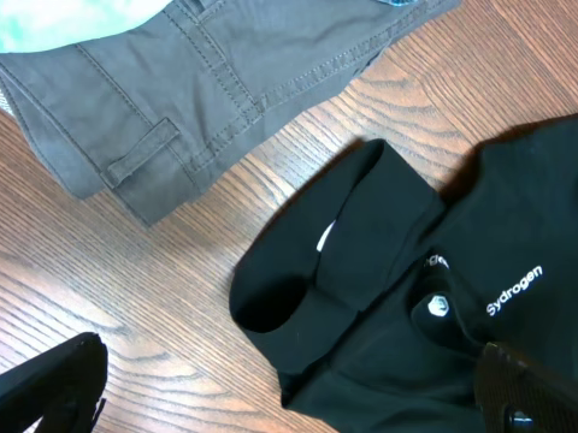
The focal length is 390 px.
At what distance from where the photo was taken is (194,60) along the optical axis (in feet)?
0.712

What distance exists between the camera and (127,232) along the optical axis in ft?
0.935

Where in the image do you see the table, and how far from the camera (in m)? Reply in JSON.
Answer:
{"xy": [245, 383], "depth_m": 0.321}

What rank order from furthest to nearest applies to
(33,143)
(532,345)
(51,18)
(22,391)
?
(532,345)
(33,143)
(51,18)
(22,391)

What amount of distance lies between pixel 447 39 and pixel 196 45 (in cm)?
19.7

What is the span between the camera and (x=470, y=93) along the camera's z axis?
1.019 ft

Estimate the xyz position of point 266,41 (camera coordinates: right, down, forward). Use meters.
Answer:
(-0.013, -0.100, 0.222)

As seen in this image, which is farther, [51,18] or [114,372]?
[114,372]

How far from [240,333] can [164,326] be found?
0.193ft

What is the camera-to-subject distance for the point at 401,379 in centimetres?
32.2

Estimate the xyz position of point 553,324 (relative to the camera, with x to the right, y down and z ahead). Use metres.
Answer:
(0.248, 0.101, 0.360)

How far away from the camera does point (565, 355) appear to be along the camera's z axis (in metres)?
0.368

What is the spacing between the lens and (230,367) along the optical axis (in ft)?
1.037

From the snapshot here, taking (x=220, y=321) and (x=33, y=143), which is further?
(x=220, y=321)

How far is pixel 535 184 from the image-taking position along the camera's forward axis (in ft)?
1.053

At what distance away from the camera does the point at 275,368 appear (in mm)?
323

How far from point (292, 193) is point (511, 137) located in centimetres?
19.1

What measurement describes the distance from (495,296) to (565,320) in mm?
84
